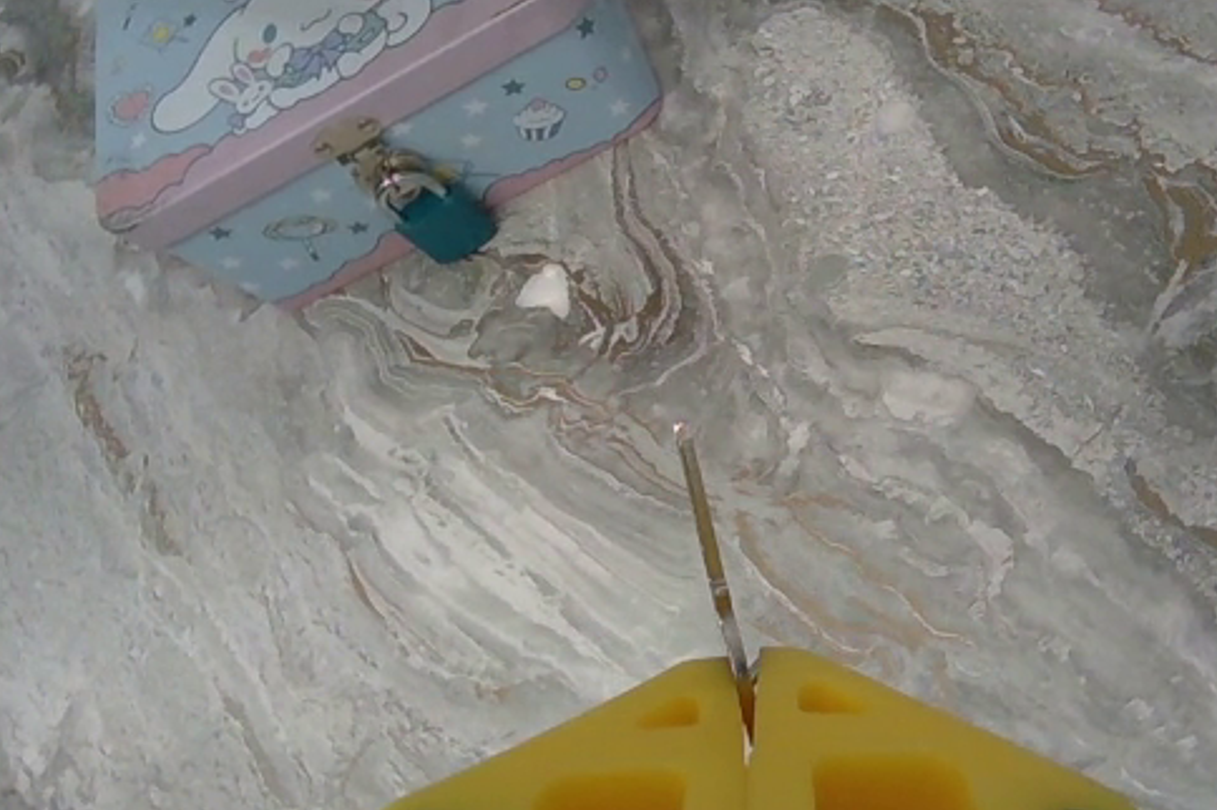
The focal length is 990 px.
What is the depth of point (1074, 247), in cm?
27.1
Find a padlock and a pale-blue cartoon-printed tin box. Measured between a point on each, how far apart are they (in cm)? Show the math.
Padlock: pixel (438, 220), depth ≈ 32.6 cm
Pale-blue cartoon-printed tin box: pixel (494, 71), depth ≈ 29.5 cm
Difference across the image ≈ 4.9 cm
Depth difference = 32.6 − 29.5 = 3.1 cm
Total distance = √(difference across the image² + depth difference²) = √(4.9² + 3.1²) = 5.8 cm
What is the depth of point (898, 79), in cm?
30.9
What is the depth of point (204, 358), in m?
0.372
